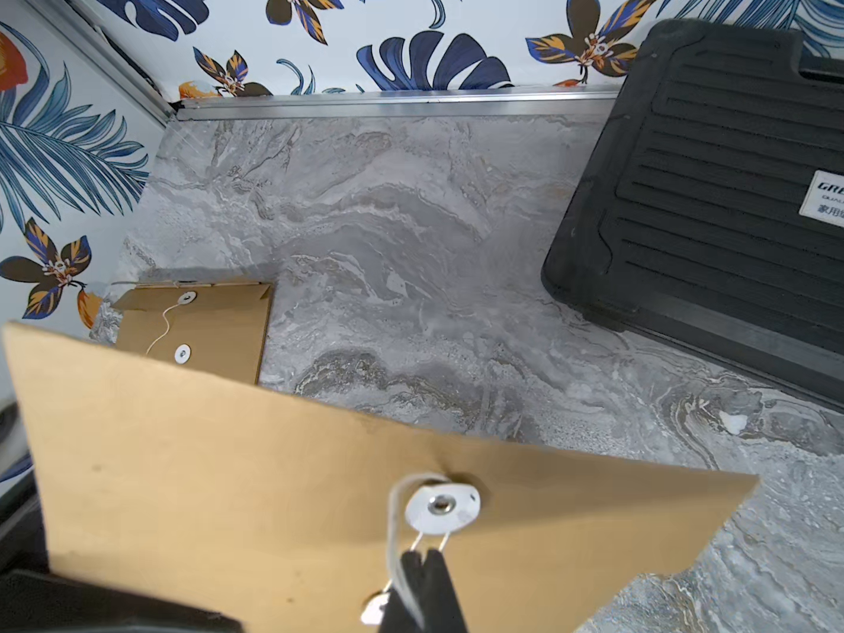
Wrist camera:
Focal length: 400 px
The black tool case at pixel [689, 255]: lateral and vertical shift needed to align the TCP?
right by 8.7 inches, up by 0.1 inches
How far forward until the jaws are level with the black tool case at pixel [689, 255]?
10.7 inches
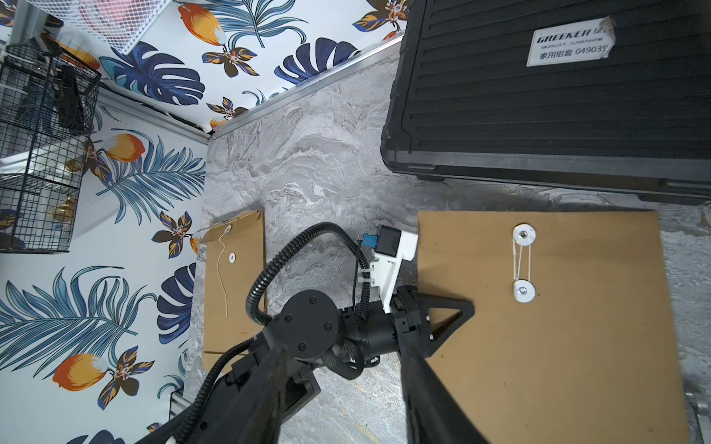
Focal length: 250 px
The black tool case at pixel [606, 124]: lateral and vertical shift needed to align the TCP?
right by 9.7 inches, up by 2.2 inches
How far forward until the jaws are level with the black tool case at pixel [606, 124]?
7.4 inches
